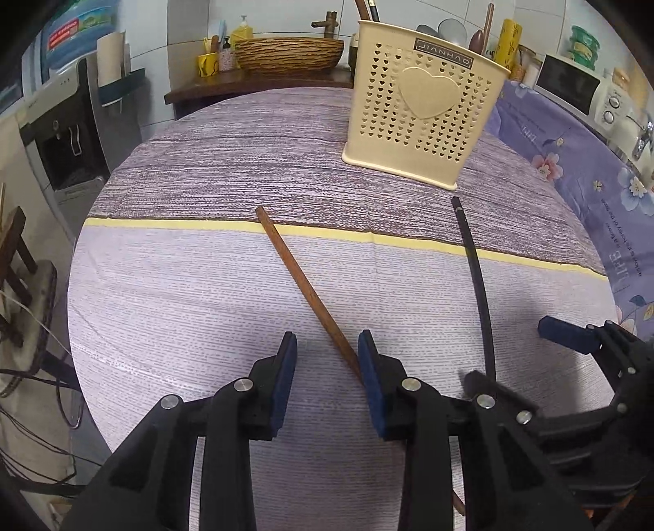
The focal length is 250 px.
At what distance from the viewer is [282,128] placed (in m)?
0.29

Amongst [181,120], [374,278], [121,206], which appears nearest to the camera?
[374,278]

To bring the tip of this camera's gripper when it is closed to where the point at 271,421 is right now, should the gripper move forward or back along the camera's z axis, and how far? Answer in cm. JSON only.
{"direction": "back", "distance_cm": 6.4}

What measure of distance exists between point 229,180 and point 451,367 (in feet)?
0.77

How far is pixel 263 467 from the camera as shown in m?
0.09

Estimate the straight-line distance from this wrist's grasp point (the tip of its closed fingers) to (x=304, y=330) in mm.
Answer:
14

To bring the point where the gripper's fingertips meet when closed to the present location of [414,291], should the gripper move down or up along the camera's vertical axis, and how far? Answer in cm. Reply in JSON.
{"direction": "up", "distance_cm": 2.4}

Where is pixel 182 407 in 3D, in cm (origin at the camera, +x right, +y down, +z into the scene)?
(-4.8, 4.4, 6.4)

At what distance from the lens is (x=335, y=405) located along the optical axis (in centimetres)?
11.2

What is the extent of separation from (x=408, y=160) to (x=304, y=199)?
120 millimetres

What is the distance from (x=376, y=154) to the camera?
0.769 ft

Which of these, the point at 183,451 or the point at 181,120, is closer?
the point at 183,451

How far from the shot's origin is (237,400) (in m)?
0.07

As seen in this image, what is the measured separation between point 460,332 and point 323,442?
10.6cm

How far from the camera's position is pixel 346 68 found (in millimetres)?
795

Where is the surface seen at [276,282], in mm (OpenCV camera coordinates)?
(-31, 5, 151)

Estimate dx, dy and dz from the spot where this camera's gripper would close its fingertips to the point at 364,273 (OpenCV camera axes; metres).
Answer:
(0.024, -0.035, 0.032)

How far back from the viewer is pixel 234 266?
0.15 m

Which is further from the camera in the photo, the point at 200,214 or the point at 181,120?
the point at 181,120

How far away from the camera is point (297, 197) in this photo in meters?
0.20

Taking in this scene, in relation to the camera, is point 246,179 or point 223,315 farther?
point 246,179

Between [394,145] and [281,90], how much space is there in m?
0.39

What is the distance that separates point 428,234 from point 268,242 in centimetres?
12.6

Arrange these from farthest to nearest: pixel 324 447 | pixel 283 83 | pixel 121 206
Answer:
pixel 283 83
pixel 121 206
pixel 324 447

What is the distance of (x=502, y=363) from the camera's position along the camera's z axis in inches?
5.14

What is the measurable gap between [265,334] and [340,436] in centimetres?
6.7

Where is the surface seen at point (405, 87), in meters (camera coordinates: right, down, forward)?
(0.068, -0.164, 0.167)
